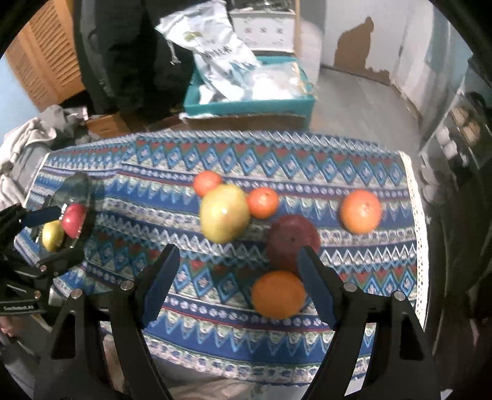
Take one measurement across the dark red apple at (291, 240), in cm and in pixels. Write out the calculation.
Real span: about 7.1 cm
Opposite edges: (270, 263), (310, 221)
Span in pixels = sqrt((310 - 270)^2 + (263 - 221)^2) = 58 px
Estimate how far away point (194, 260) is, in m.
0.266
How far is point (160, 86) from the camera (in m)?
0.561
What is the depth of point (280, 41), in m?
0.479
